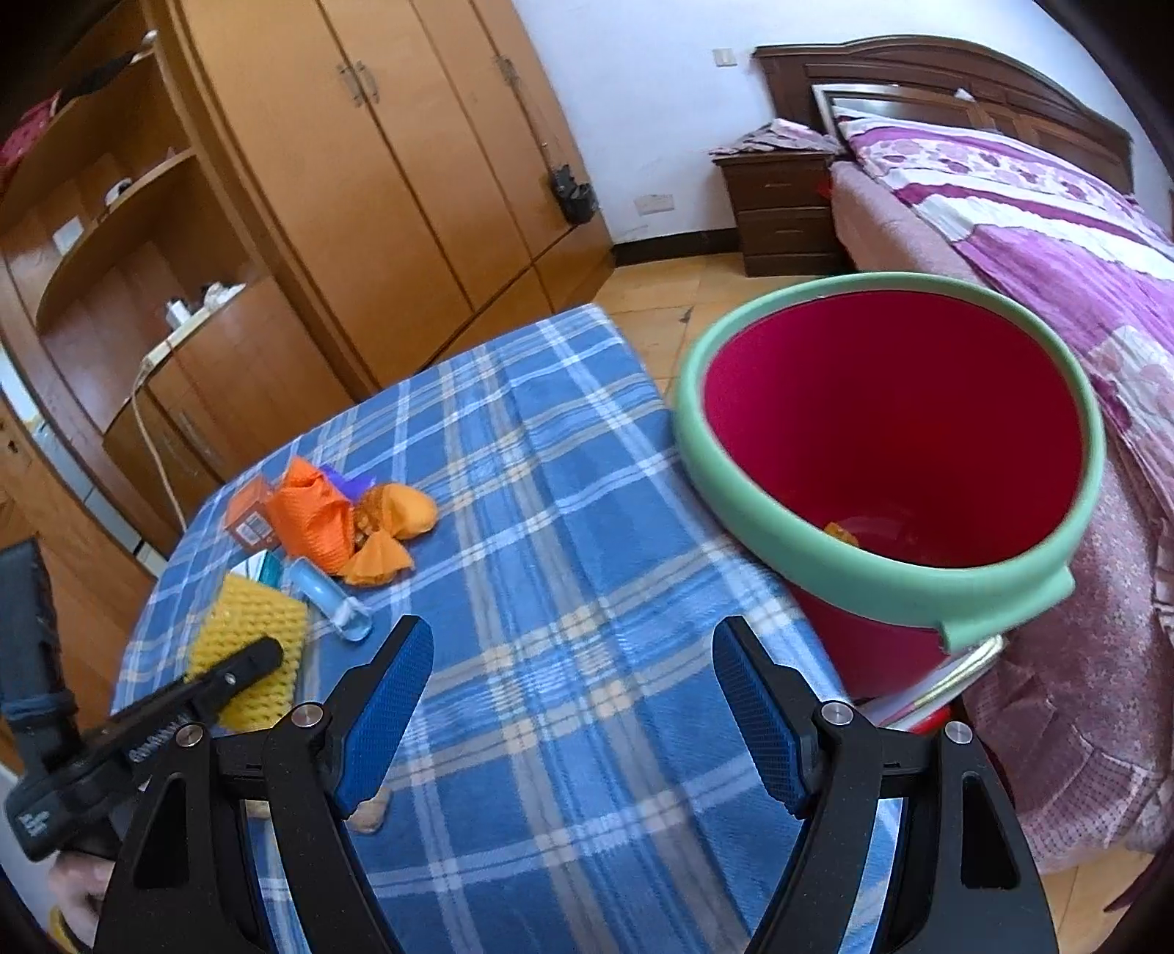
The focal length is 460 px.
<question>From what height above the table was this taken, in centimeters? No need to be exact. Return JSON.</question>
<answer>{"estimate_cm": 16}</answer>
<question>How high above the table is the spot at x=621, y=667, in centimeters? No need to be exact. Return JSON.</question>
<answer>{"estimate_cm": 0}</answer>
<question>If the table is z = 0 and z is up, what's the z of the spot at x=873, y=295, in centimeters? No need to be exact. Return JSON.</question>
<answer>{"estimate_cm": 2}</answer>
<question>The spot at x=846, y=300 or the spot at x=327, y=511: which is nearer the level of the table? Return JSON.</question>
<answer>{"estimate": "spot at x=846, y=300"}</answer>
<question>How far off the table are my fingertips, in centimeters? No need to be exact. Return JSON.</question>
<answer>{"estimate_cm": 5}</answer>
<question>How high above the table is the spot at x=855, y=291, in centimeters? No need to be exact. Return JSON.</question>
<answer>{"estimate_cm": 2}</answer>
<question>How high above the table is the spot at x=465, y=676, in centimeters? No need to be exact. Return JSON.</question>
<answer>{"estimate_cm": 0}</answer>
